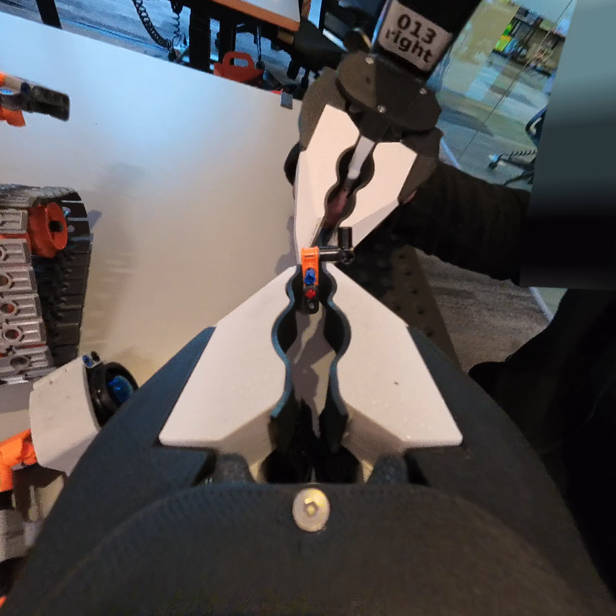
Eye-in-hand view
Between the point at (493, 409) and the point at (471, 70), which is further from where the shot was taken? Use a full sentence.
Between the point at (471, 70) and the point at (493, 409), the object deeper in the scene is the point at (471, 70).
The point at (491, 103) is how far from the camera, in m? Use a full sentence.
In this image, the depth of the point at (491, 103) is roughly 3.69 m.
Tell me: the point at (278, 2) or the point at (343, 443), which is nearer the camera? Use a full sentence.
Of the point at (343, 443) and the point at (278, 2), the one nearer the lens is the point at (343, 443).
